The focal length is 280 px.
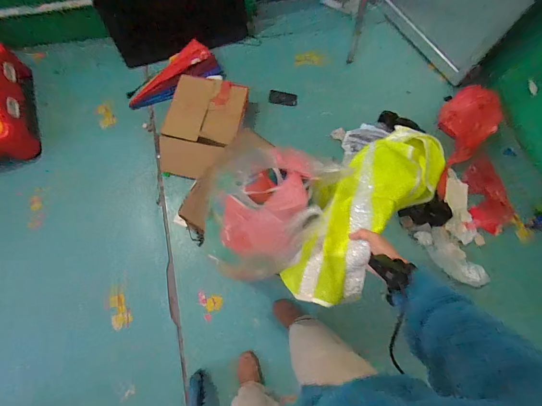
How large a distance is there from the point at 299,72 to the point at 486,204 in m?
1.147

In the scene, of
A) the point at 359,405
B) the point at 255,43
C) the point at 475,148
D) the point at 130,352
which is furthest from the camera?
the point at 255,43

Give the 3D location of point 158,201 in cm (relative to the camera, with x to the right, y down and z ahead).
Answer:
(-53.6, -0.6, 135.4)

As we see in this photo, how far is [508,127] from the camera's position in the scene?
4.653ft

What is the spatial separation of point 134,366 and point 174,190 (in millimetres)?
784

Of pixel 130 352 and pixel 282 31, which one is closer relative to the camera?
pixel 130 352

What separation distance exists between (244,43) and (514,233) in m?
1.628

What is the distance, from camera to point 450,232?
1341mm

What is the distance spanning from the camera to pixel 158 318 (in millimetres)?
1341

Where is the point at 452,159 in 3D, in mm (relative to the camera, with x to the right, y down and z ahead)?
(897, -215, 1406)

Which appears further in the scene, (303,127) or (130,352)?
(303,127)

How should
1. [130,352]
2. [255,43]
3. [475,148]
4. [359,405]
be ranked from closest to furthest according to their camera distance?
[359,405]
[130,352]
[475,148]
[255,43]

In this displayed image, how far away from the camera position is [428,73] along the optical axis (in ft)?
4.963

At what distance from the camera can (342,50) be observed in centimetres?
155.4

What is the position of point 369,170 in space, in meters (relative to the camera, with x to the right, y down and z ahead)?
(0.218, -0.072, 0.629)

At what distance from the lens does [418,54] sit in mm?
1523

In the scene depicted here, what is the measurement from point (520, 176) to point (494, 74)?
535mm

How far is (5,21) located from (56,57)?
0.196 metres

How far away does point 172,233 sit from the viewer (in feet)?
4.343

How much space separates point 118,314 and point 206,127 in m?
0.905

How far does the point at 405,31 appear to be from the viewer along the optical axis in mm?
1538

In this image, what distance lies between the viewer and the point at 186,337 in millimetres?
1188

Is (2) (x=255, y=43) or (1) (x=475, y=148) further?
(2) (x=255, y=43)
